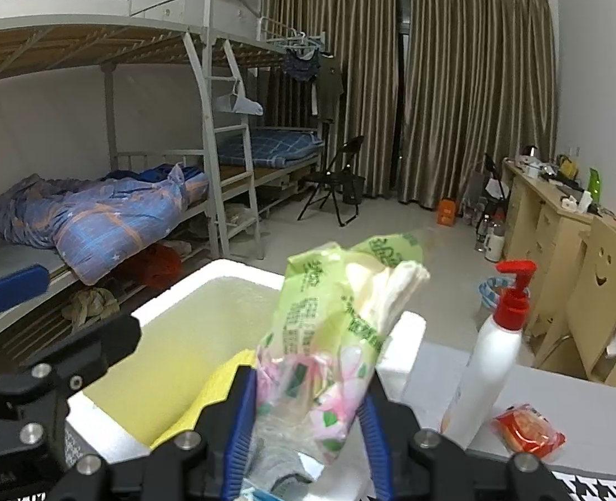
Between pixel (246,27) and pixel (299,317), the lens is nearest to pixel (299,317).
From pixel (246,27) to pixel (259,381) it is 4.25 m.
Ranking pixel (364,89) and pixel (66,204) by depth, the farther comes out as pixel (364,89).
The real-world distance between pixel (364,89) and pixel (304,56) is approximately 1.03 m.
